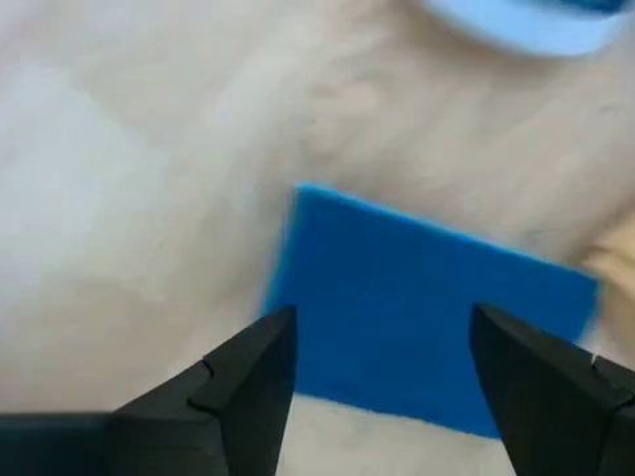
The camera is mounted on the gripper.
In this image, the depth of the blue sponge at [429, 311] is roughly 14.9 cm.
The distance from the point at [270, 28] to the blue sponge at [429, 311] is 10.8 cm.
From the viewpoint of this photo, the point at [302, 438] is 16.1 cm away.
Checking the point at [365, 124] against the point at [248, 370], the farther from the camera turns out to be the point at [365, 124].
